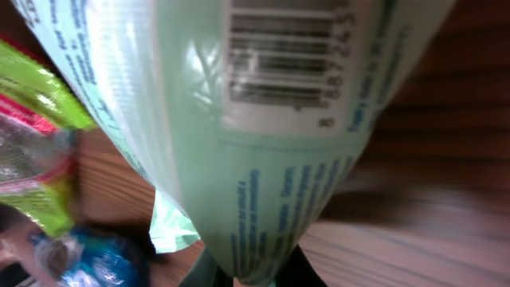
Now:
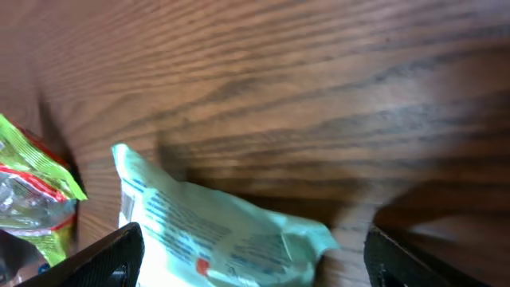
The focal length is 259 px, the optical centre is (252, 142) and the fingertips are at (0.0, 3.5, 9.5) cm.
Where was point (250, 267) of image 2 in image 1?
out of view
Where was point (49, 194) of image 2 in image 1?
[19, 120]
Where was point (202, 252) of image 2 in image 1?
out of view
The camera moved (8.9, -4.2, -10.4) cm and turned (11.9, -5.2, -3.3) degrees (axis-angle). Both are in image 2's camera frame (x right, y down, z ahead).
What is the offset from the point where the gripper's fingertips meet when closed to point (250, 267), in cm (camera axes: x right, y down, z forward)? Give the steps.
Match in image 1: out of view, so can't triangulate
Estimated depth ≈ 10.7 cm
Right of the camera = (x - centre x) * depth / focal length = (250 - 252) * 10.7 / 259 = -0.1 cm
Down from the camera = (y - centre y) * depth / focal length = (267 - 142) * 10.7 / 259 = 5.2 cm
From the fingertips = (right, down, depth) - fingertips = (-0.1, 5.2, 10.7) - (0.0, 3.5, 9.5) = (-0.1, 1.7, 1.2) cm
Between the fingers? no
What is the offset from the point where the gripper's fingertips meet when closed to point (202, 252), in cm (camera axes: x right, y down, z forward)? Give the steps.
Match in image 1: out of view, so can't triangulate
Estimated depth ≈ 11.1 cm
Right of the camera = (x - centre x) * depth / focal length = (202 - 252) * 11.1 / 259 = -2.1 cm
Down from the camera = (y - centre y) * depth / focal length = (252 - 142) * 11.1 / 259 = 4.7 cm
From the fingertips = (right, down, depth) - fingertips = (-2.1, 4.7, 11.1) - (0.0, 3.5, 9.5) = (-2.1, 1.2, 1.6) cm
Between the fingers? no
